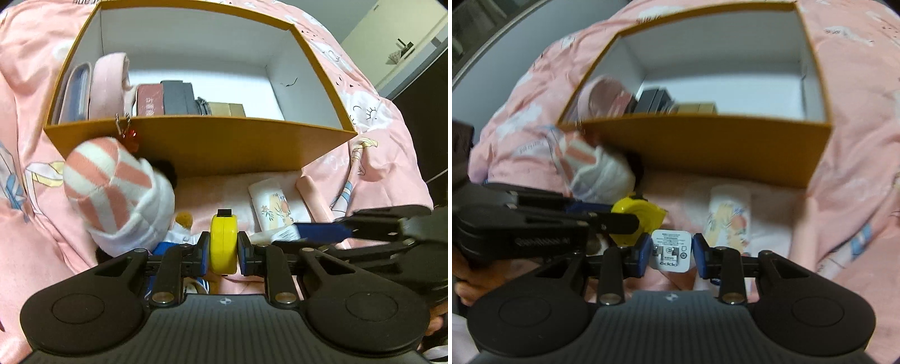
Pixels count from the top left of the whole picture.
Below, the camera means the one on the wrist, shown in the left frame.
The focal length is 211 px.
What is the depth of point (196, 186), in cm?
22.3
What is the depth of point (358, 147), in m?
0.297
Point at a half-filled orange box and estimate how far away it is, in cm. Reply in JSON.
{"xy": [238, 145], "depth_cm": 17.7}
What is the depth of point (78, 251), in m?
0.152
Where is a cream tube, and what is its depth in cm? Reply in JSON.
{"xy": [273, 204], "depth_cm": 24.0}
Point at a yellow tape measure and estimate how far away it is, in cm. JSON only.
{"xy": [223, 243], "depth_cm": 12.9}
